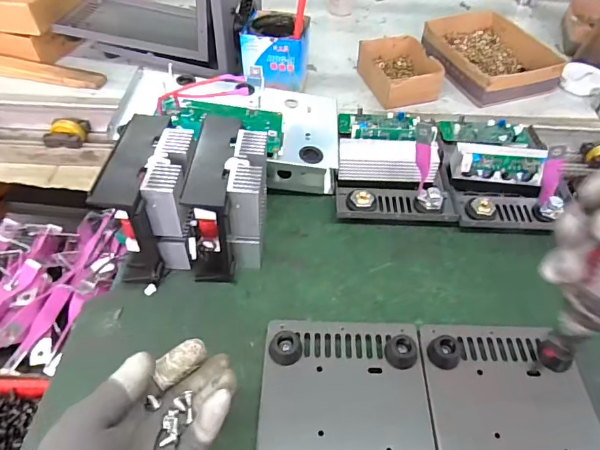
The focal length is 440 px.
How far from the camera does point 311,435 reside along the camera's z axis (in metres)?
0.37

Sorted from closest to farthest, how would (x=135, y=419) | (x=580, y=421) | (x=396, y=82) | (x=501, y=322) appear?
(x=135, y=419) < (x=580, y=421) < (x=501, y=322) < (x=396, y=82)

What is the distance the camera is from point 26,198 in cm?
66.9

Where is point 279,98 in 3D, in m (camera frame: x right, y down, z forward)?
(-0.028, -0.174, 0.600)

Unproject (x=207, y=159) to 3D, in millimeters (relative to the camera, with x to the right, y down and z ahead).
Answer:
(-90, -64, 429)

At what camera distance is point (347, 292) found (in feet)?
1.57

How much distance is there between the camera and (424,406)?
0.38 m

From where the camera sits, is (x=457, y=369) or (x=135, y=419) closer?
(x=135, y=419)

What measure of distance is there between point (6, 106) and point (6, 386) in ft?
1.62

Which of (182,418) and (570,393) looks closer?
(182,418)

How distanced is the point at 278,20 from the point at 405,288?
48.5 centimetres

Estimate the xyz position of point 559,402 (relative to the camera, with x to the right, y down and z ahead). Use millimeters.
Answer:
(238, 163, 389)

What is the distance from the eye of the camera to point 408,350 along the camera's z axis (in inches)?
15.94

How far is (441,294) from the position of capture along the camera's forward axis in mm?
477

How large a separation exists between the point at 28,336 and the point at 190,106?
32.2 cm

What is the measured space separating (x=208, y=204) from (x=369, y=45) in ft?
1.66

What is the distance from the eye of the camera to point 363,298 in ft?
1.55

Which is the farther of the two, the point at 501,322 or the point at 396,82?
the point at 396,82

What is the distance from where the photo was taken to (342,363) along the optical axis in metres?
0.41

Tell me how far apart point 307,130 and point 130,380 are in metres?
0.38

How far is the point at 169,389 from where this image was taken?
33.3 cm

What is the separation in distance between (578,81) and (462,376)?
24.47 inches

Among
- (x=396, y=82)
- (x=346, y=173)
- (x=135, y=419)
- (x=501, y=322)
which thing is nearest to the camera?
(x=135, y=419)
